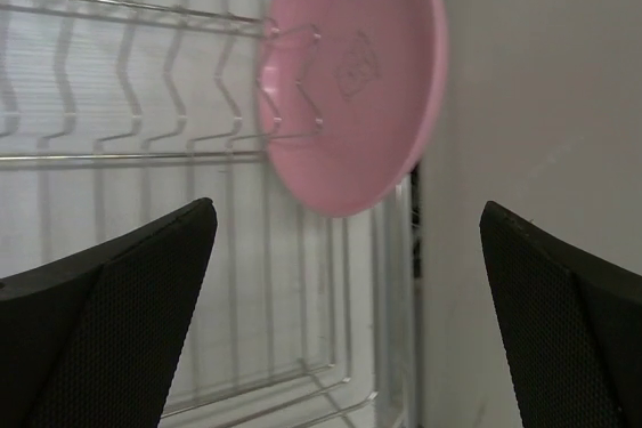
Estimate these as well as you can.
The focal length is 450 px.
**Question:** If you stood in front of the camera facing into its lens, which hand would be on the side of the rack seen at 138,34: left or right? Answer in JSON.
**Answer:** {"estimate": "right"}

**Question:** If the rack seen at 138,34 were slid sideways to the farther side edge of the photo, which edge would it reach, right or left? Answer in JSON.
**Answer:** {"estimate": "right"}

